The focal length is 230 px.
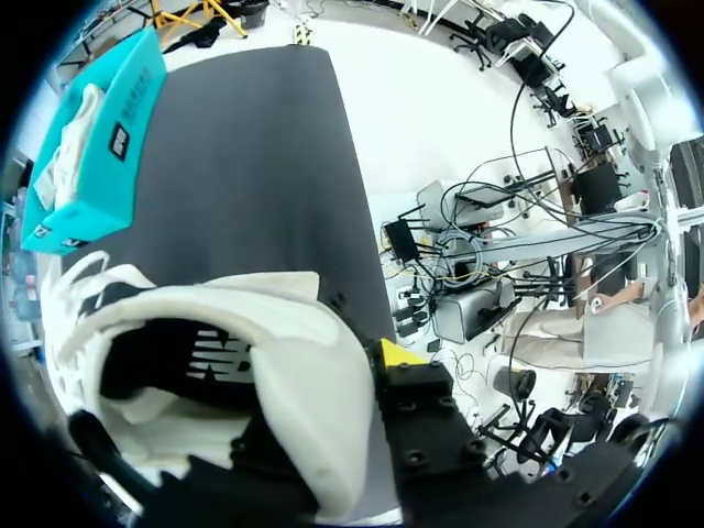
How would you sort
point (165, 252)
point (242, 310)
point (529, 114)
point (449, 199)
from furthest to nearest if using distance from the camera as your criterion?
point (529, 114) > point (449, 199) > point (165, 252) > point (242, 310)

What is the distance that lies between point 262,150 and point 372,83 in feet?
4.899

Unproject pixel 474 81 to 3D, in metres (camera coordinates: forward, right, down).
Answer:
(1.728, 1.291, -1.945)

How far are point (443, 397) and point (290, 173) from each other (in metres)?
0.354

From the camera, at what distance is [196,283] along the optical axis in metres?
0.282

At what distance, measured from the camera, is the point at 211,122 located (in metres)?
0.300

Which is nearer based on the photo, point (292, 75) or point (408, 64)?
point (292, 75)

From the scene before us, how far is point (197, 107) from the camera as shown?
290 millimetres

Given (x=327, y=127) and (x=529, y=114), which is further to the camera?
(x=529, y=114)

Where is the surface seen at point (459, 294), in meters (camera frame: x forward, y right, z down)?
(1.025, 0.489, 0.165)

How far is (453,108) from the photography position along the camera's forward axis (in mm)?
1518

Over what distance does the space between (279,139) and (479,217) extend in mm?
1008

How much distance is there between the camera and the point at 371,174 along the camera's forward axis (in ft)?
3.978

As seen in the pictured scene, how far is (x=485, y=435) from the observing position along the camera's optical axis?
1.226m

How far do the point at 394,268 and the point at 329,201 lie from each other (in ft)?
2.633

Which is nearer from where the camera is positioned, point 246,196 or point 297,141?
point 246,196

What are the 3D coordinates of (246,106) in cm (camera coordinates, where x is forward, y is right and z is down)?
(32.1, -20.1, -28.1)

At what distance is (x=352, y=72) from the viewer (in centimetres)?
127.9

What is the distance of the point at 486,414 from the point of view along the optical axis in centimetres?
136.8

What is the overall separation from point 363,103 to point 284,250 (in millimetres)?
1366

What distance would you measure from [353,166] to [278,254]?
19.0 centimetres

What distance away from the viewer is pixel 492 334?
1.398 metres

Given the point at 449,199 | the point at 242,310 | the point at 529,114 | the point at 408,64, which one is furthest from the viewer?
the point at 529,114
